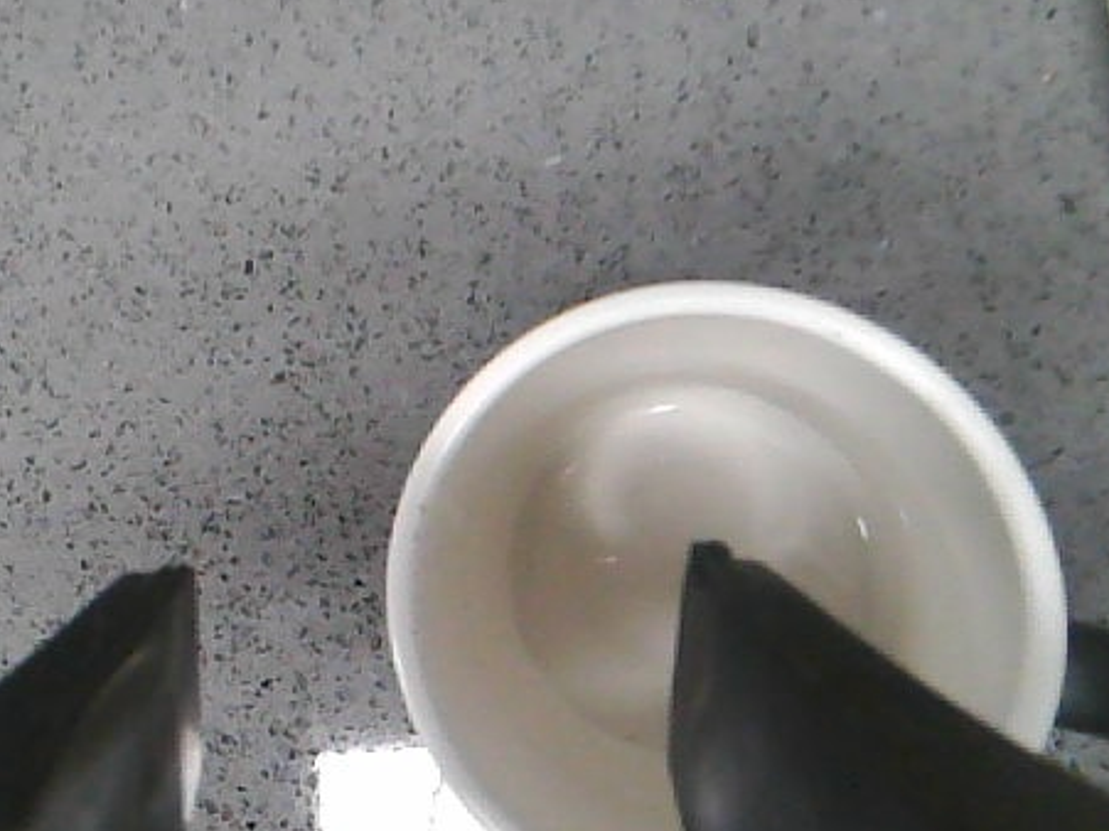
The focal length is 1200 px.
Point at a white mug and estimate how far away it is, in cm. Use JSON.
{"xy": [670, 416], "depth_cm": 26.1}
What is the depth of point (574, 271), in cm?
27.5
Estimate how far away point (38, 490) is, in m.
0.290
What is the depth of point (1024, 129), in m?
0.263
